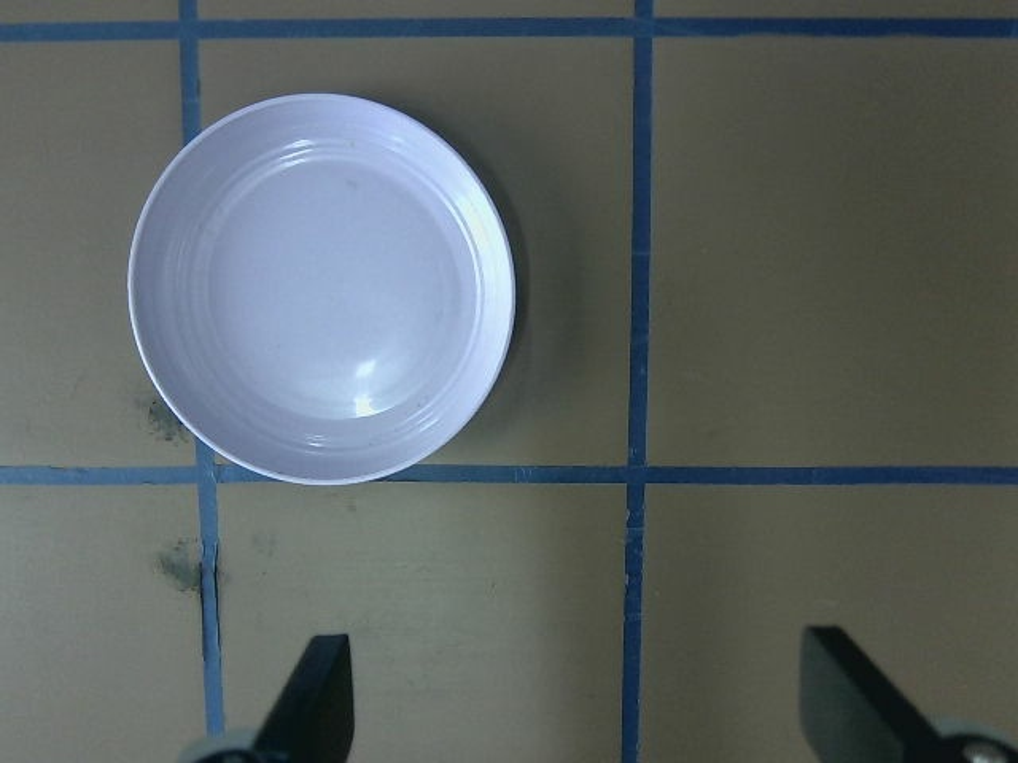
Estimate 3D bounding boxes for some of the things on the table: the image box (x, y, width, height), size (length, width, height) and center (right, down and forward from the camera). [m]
1. white plate: [129, 94, 385, 389]; [0.196, 0.193, 0.025]; [-0.097, -0.046, 0.394] m

